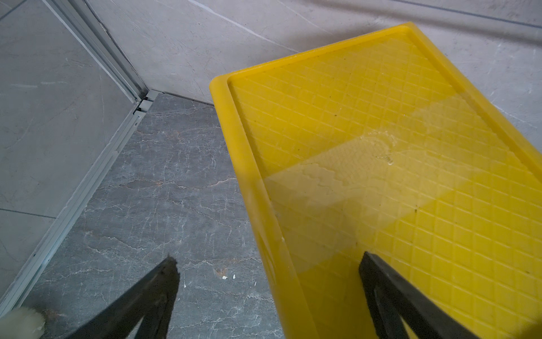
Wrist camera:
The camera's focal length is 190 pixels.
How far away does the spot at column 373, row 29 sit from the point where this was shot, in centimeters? The depth is 21.3cm.
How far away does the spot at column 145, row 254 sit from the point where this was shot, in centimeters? The depth is 29.5cm.
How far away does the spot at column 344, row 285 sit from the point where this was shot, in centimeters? The depth is 9.0cm.
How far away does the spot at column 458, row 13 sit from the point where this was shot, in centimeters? The depth is 18.3cm.
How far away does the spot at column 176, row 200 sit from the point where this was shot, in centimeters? The depth is 32.6cm.
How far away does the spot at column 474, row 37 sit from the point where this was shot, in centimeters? The depth is 19.5cm.
